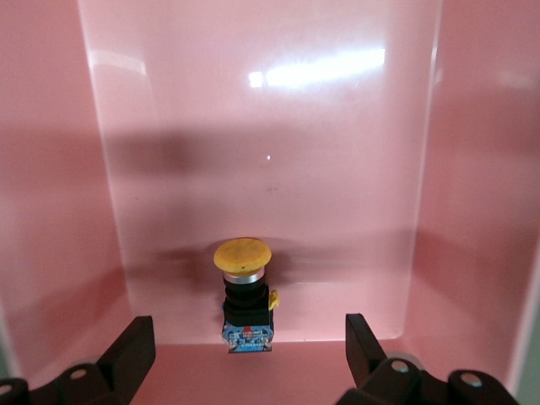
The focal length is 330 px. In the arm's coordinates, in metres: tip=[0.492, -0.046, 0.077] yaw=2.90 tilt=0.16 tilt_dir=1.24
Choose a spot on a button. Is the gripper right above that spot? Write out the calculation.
Button: pixel (244, 295)
Going straight down, the gripper lands at: (255, 274)
Offset right in the image: about -0.008 m
Offset up in the image: about -0.016 m
Image right, in the arm's axes = (cos(yaw), sin(yaw)) = (cos(2.90), sin(2.90)) = (-0.971, 0.239)
Image up, in the arm's axes = (-sin(yaw), cos(yaw)) = (-0.239, -0.971)
Move = offset right * image right + offset up * image up = -0.008 * (-0.971, 0.239) + (-0.016) * (-0.239, -0.971) = (0.012, 0.014) m
Goal = tip + move = (0.492, -0.046) + (0.012, 0.014) = (0.504, -0.032) m
Distance to move = sqrt(0.012^2 + 0.014^2) = 0.018 m
Lined up (within 0.02 m)? 0.018 < 0.02, so yes
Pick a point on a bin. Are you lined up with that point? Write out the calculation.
Bin: pixel (51, 211)
Going straight down, the gripper lands at: (255, 274)
Offset right in the image: about -0.110 m
Offset up in the image: about 0.051 m
Image right, in the arm's axes = (cos(yaw), sin(yaw)) = (cos(2.90), sin(2.90)) = (-0.971, 0.239)
Image up, in the arm's axes = (-sin(yaw), cos(yaw)) = (-0.239, -0.971)
Move = offset right * image right + offset up * image up = -0.110 * (-0.971, 0.239) + 0.051 * (-0.239, -0.971) = (0.095, -0.076) m
Goal = tip + move = (0.492, -0.046) + (0.095, -0.076) = (0.587, -0.122) m
Distance to move = sqrt(0.095^2 + (-0.076)^2) = 0.122 m
Lined up (within 0.02 m)? 0.122 >= 0.02, so no
